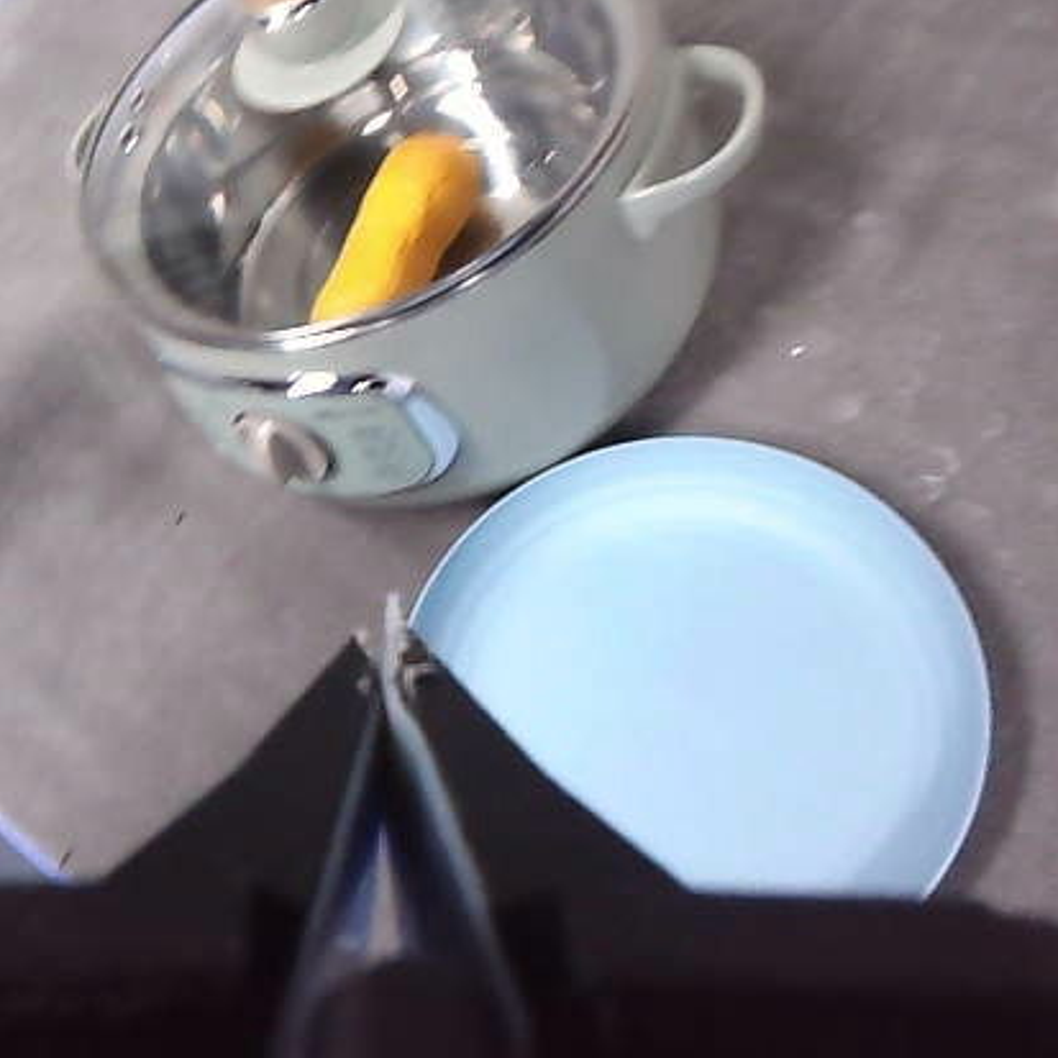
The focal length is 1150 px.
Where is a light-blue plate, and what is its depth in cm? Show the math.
Position in the image: (705, 628)
Endpoints: (522, 487), (963, 834)
Size in pixels = √((963 - 522)² + (834 - 487)²) = 561 px
Real size ≈ 19.0 cm
Distance from the camera = focal length × real size / size in pixels = 1150 × 19.0 / 561 = 38.9 cm
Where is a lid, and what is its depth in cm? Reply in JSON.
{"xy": [472, 14], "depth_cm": 50.8}
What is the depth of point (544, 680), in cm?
43.4
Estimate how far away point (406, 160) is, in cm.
48.9
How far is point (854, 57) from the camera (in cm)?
54.6
